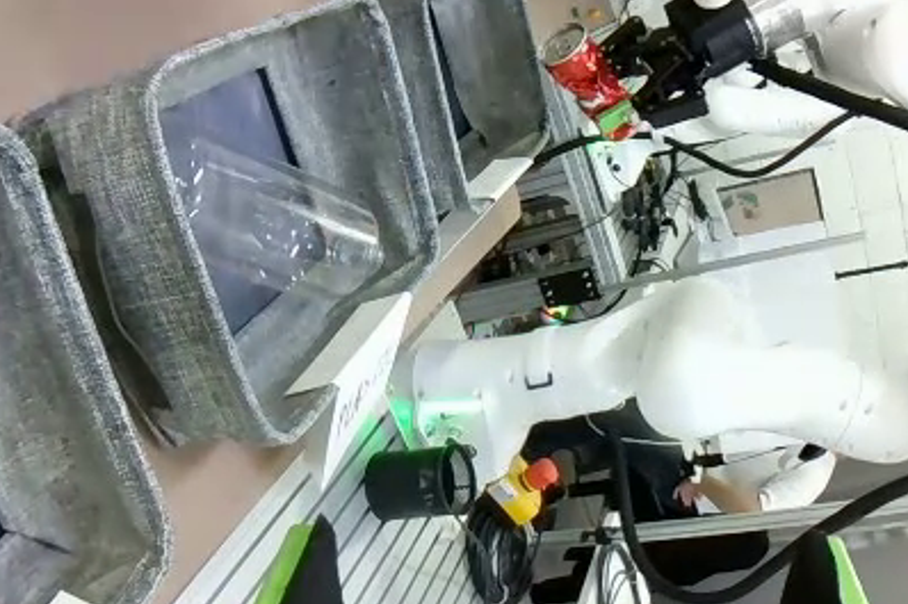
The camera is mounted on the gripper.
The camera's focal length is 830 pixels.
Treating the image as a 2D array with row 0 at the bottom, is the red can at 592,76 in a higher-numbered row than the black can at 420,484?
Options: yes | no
yes
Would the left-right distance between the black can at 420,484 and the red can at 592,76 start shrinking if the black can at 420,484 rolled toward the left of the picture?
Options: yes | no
no
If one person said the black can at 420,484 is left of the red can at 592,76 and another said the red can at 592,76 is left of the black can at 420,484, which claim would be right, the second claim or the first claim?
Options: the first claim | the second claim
the first claim
